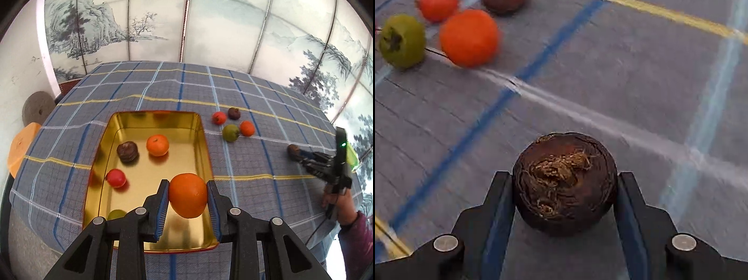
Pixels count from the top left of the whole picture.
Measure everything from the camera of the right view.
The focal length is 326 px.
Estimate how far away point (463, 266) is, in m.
0.069
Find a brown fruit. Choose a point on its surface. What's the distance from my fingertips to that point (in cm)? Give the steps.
Where the fingertips would meet: at (566, 188), depth: about 12.9 cm
Brown fruit: at (563, 186), depth: about 10.3 cm
Forward = object depth - fingertip depth = 10.3 - 12.9 = -2.6 cm
Right of the fingertips: about -0.1 cm
Down from the fingertips: about -0.8 cm
Total distance = sqrt(forward^2 + right^2 + down^2) = sqrt((-2.6)^2 + (-0.1)^2 + (-0.8)^2) = 2.7 cm
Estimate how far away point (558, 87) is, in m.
0.185
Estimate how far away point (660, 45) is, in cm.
20.3
